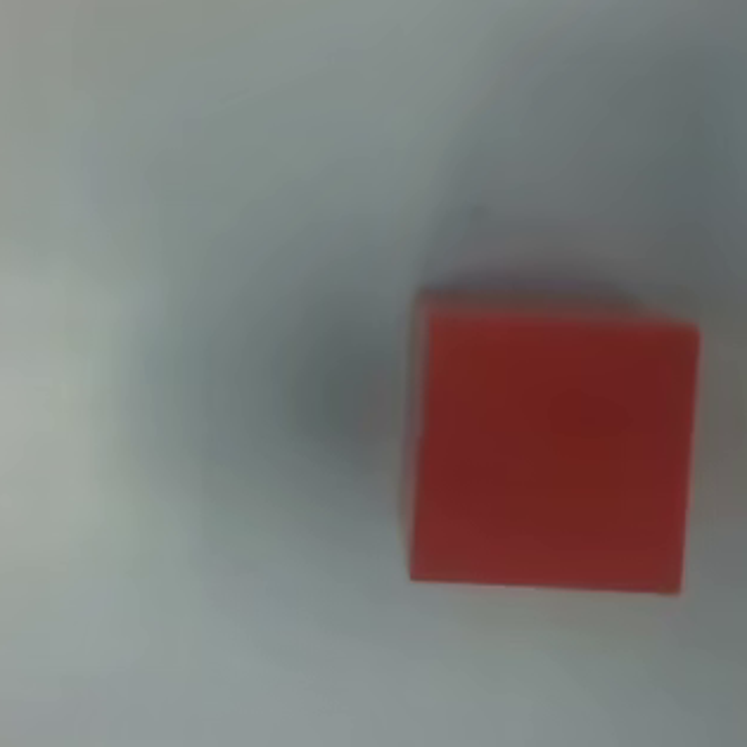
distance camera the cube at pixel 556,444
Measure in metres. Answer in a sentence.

The distance between the lens and the cube at pixel 556,444 is 0.200 metres.

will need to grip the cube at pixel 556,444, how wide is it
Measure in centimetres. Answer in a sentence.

The cube at pixel 556,444 is approximately 3.9 centimetres in width.

